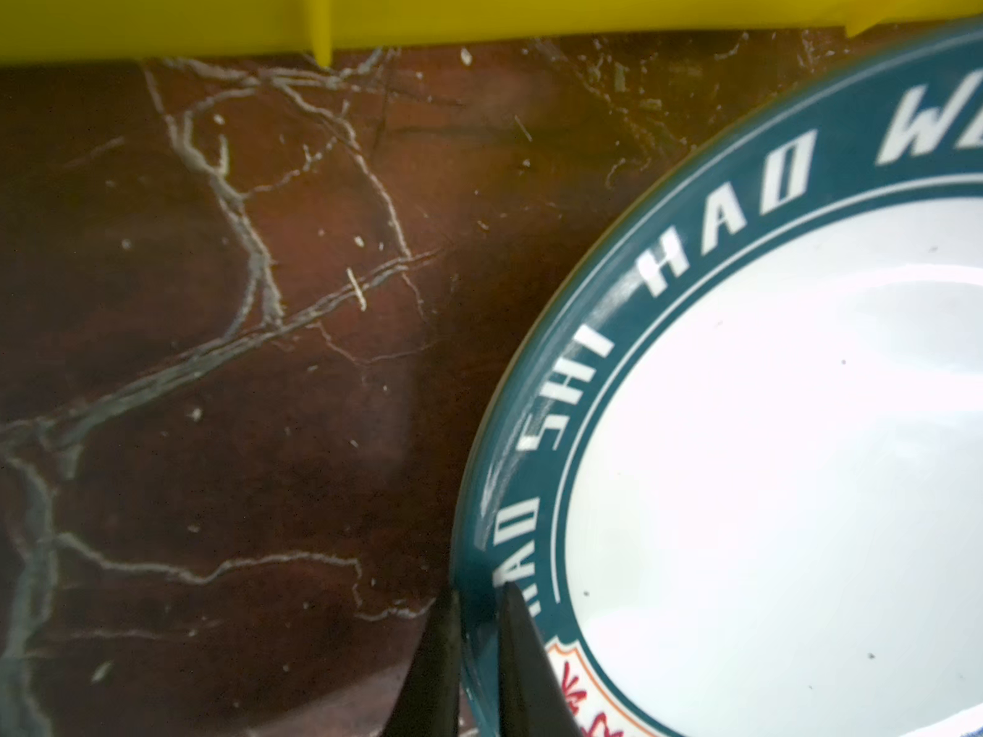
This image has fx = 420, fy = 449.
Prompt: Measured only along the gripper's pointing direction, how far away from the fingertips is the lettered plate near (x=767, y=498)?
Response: 0.023 metres

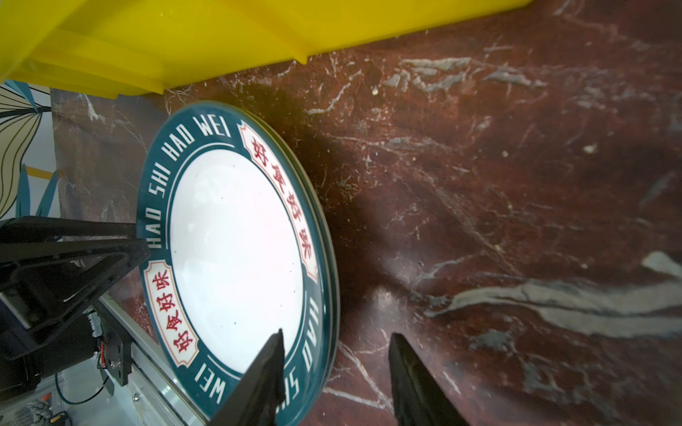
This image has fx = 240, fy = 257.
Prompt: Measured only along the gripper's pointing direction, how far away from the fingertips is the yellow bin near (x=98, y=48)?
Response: 0.092 metres

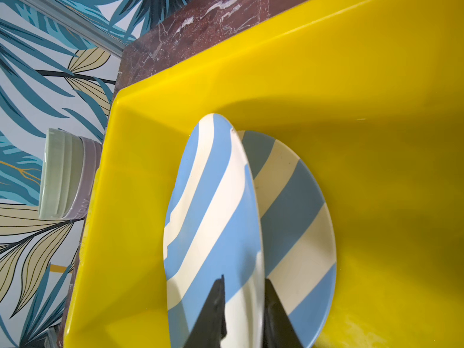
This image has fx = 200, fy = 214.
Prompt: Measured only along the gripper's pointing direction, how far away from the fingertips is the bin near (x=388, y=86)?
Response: 0.055 metres

